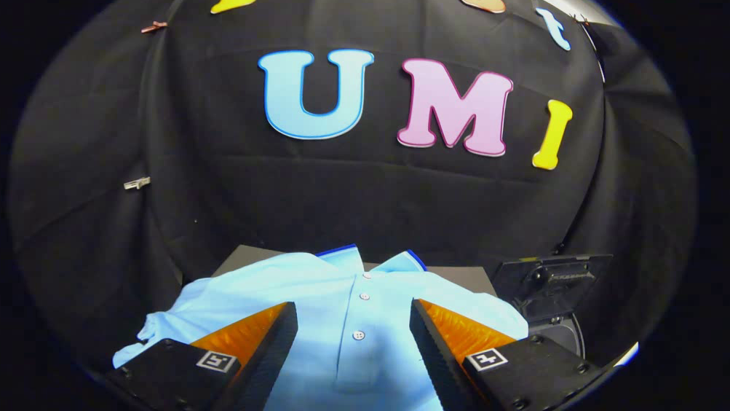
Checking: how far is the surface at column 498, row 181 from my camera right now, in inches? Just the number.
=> 29.9
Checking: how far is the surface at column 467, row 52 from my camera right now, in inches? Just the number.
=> 22.1
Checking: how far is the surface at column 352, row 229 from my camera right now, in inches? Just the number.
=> 32.9
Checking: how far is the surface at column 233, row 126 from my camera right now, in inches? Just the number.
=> 26.0
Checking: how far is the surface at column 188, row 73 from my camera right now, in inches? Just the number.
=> 21.1
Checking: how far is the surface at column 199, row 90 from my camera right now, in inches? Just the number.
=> 23.0
